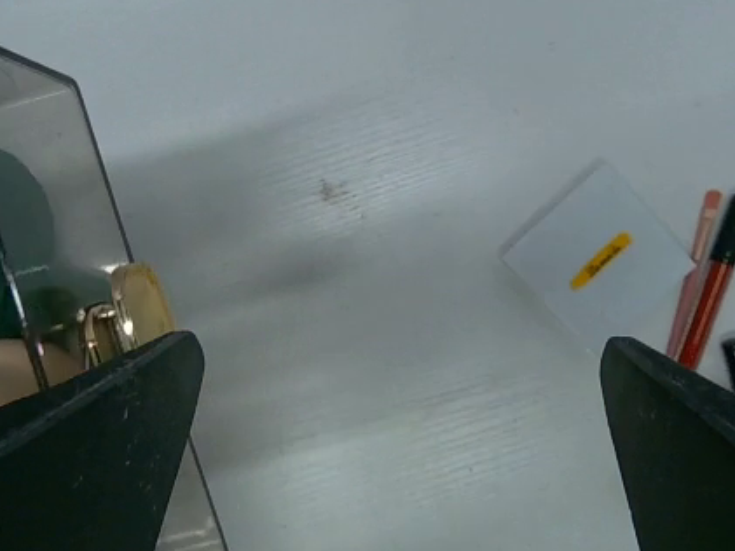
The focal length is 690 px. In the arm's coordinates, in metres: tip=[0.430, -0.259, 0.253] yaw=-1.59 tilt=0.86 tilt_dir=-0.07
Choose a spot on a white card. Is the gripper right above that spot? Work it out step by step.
White card: pixel (597, 257)
Where the gripper would land: (389, 288)
Offset right in the picture: about 0.111 m
Offset up in the picture: about 0.018 m
Picture right, in the arm's axes = (cos(yaw), sin(yaw)) = (cos(-1.59), sin(-1.59)) = (-0.019, -1.000)
Picture up, in the arm's axes = (-sin(yaw), cos(yaw)) = (1.000, -0.019)
Move = offset right * picture right + offset up * picture up = 0.111 * (-0.019, -1.000) + 0.018 * (1.000, -0.019) = (0.016, -0.111) m
Target = tip + move = (0.430, -0.259) + (0.016, -0.111) = (0.446, -0.370) m
Distance to move = sqrt(0.016^2 + (-0.111)^2) = 0.112 m
Lined up (within 0.02 m)? 0.112 >= 0.02, so no
